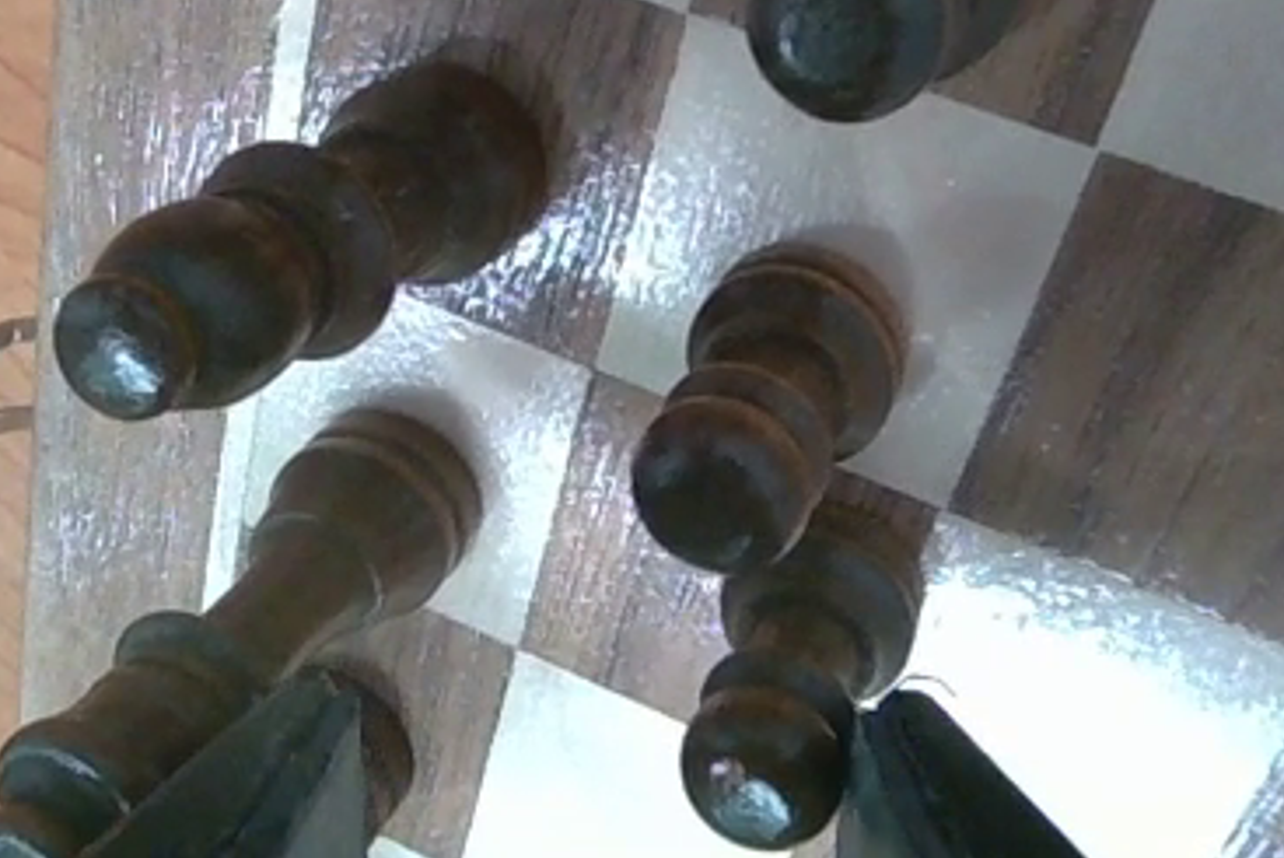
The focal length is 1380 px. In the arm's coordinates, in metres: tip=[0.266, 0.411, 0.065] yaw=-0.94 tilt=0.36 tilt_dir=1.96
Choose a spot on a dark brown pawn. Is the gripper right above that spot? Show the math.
Dark brown pawn: pixel (788, 390)
Spot straight below the gripper: (712, 586)
Offset right in the image ≈ 0.009 m
Offset up in the image ≈ 0.028 m
Image right, in the arm's axes = (cos(yaw), sin(yaw)) = (cos(-0.94), sin(-0.94)) = (0.590, -0.808)
Image up, in the arm's axes = (-sin(yaw), cos(yaw)) = (0.808, 0.590)
Move = offset right × image right + offset up × image up = 0.009 × (0.590, -0.808) + 0.028 × (0.808, 0.590) = (0.028, 0.009) m
Target = tip + move = (0.266, 0.411) + (0.028, 0.009) = (0.294, 0.420) m
Distance to move = √(0.028² + 0.009²) = 0.029 m
Lined up (within 0.02 m)? 0.029 ≥ 0.02, so no
